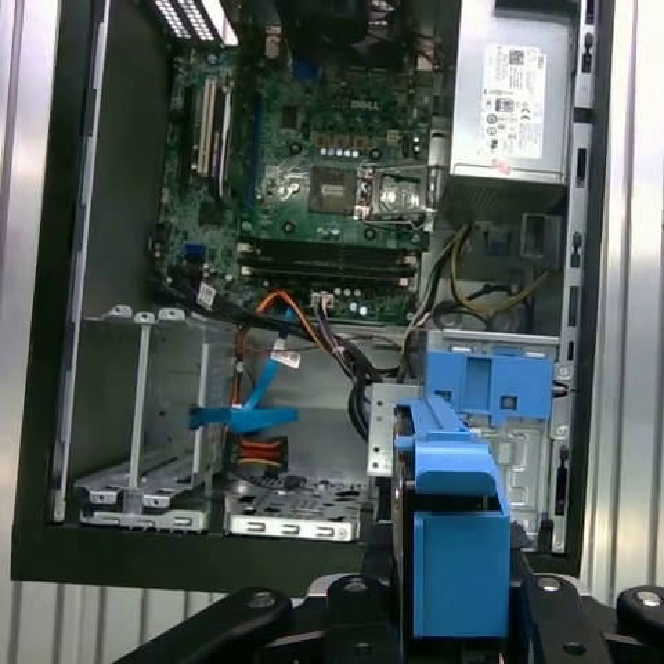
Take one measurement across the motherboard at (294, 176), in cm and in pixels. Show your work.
Actual span ≈ 24.8 cm
Opposite edges: (164, 160), (430, 194)
Span in the image = √((430 - 164)² + (194 - 160)²) = 268 px
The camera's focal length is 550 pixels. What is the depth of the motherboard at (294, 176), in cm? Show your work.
Depth = focal length × actual span / span in the image = 550 × 24.8 / 268 = 50.9 cm
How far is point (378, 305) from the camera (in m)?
0.505
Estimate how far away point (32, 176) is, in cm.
51.9
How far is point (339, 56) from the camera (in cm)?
45.6
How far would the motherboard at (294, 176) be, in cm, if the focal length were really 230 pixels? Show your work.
Depth = focal length × actual span / span in the image = 230 × 24.8 / 268 = 21.3 cm
